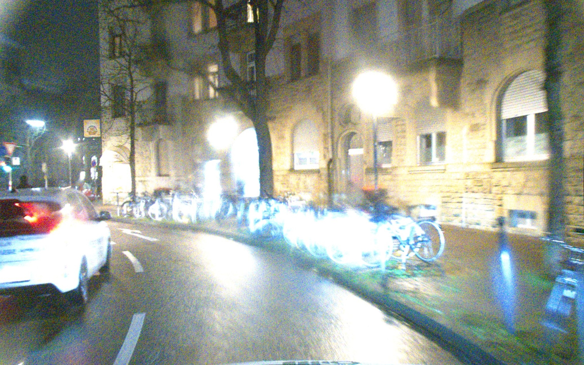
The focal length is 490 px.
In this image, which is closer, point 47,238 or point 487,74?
point 47,238

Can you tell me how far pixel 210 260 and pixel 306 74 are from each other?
39.3 feet

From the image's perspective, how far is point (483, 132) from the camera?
1257 cm

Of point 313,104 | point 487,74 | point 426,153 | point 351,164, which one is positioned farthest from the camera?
point 313,104

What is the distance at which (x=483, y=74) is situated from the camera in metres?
12.5

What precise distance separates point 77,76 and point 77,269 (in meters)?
19.5

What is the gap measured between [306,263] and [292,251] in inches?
54.5

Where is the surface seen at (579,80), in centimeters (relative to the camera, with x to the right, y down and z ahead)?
(571, -190, 992)

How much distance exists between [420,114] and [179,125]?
15619mm

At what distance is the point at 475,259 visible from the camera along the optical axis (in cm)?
861

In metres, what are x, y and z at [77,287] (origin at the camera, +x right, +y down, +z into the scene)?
(-2.61, 1.22, 5.84)

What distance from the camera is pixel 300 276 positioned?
8.12m

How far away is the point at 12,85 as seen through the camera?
5555 mm

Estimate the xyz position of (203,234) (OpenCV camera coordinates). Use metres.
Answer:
(-2.98, 1.65, 15.60)

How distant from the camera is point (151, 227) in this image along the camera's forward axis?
18.6m

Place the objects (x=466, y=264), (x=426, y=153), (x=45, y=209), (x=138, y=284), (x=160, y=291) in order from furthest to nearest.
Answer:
(x=426, y=153)
(x=466, y=264)
(x=138, y=284)
(x=160, y=291)
(x=45, y=209)

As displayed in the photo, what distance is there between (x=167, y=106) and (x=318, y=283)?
2185cm

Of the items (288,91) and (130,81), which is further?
(130,81)

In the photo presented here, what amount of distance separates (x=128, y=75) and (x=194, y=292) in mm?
25511

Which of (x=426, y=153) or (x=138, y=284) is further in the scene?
(x=426, y=153)

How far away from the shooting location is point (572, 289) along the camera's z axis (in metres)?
3.73

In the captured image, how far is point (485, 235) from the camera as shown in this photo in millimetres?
11860

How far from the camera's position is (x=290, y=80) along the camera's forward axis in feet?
69.4
